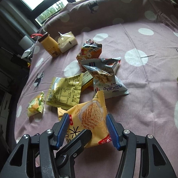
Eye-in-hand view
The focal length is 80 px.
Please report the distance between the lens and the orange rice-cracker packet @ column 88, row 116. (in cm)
10.9 cm or so.
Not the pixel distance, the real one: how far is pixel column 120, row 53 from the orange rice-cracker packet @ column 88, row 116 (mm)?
Best guess: 201 mm.
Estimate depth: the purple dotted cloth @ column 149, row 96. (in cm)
It's 13.3 cm away.
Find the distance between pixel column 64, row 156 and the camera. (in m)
Roughly 0.060 m.
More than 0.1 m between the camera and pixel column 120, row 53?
Yes.
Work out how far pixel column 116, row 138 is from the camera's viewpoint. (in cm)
Somewhere near 6.9 cm.
